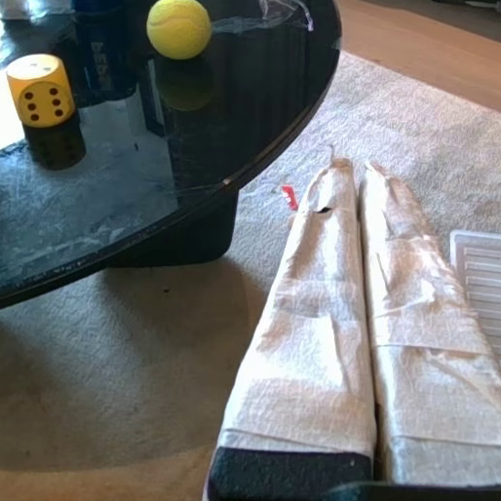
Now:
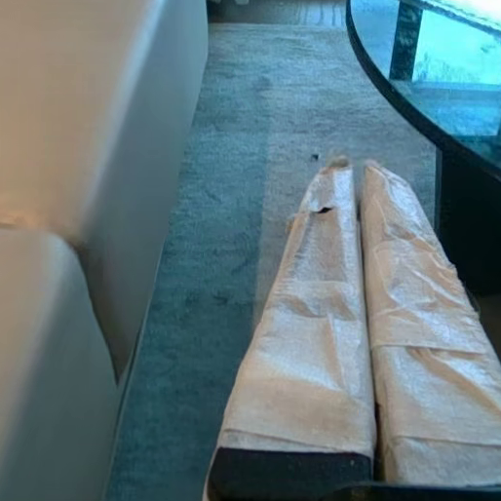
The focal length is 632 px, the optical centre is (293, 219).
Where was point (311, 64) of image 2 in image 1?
hidden
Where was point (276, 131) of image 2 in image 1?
hidden
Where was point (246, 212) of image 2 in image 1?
hidden
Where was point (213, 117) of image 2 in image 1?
out of view
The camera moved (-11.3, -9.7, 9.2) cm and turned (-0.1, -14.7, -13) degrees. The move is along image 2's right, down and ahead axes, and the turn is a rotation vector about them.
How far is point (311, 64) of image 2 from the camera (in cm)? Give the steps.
In image 1: hidden, so can't triangulate
Depth ≈ 157.4 cm
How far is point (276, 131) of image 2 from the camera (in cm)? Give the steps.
In image 1: hidden, so can't triangulate
Depth ≈ 137.5 cm
